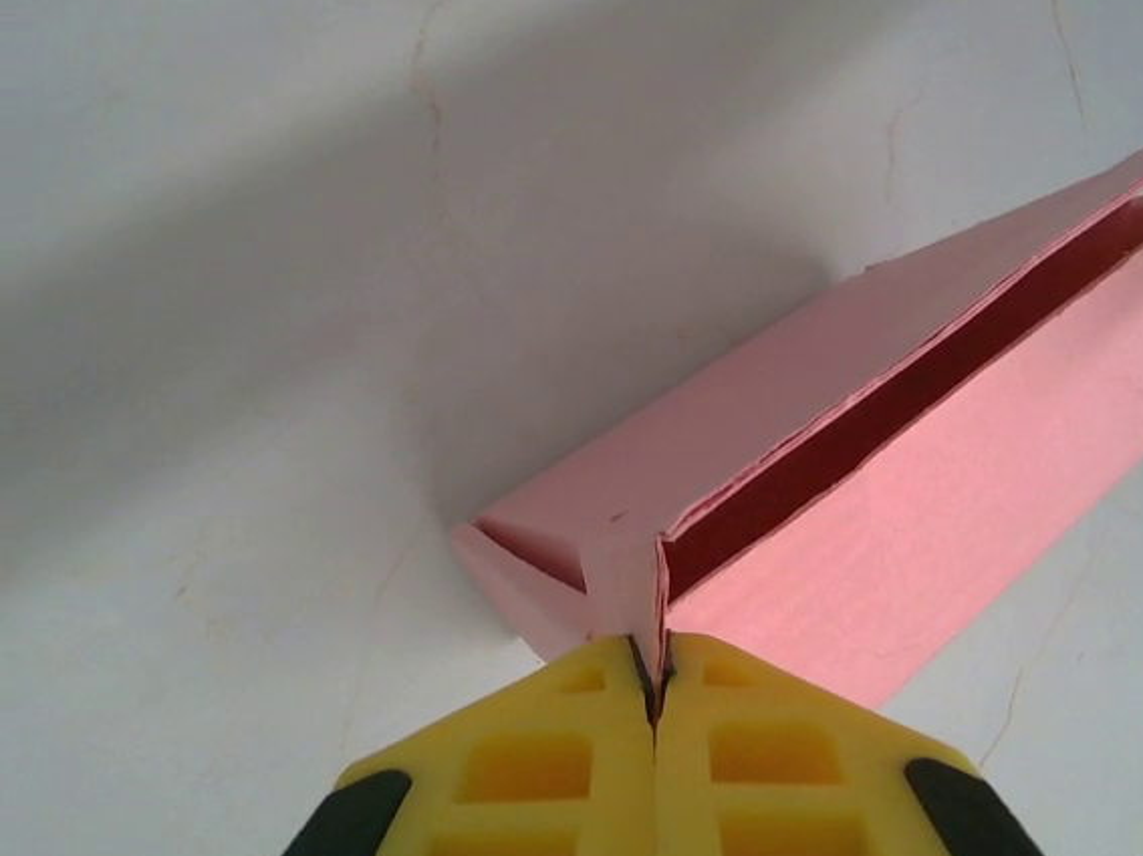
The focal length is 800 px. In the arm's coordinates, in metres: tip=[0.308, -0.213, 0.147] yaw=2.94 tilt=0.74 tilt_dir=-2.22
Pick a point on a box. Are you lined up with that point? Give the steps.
Box: at (970, 448)
Where the gripper would land if lowered vertically: (484, 610)
Offset right in the picture ≈ 0.062 m
Offset up in the picture ≈ 0.032 m
Picture right, in the arm's axes = (cos(yaw), sin(yaw)) = (cos(2.94), sin(2.94)) = (-0.980, 0.200)
Picture up, in the arm's axes = (-sin(yaw), cos(yaw)) = (-0.200, -0.980)
Move = offset right × picture right + offset up × picture up = 0.062 × (-0.980, 0.200) + 0.032 × (-0.200, -0.980) = (-0.067, -0.019) m
New position = tip + move = (0.308, -0.213) + (-0.067, -0.019) = (0.241, -0.232) m
Length of the move = √((-0.067)² + (-0.019)²) = 0.070 m
Lined up (within 0.02 m)? 0.070 ≥ 0.02, so no
